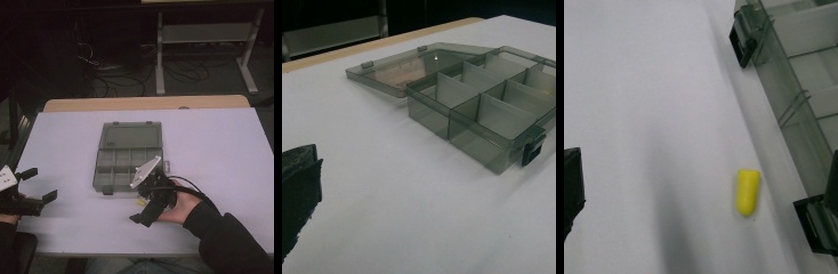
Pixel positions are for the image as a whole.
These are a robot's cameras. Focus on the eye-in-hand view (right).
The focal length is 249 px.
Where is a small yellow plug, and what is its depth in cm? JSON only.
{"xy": [748, 191], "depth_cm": 13.6}
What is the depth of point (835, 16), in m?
0.144
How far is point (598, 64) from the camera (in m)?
0.183
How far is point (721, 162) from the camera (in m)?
0.153
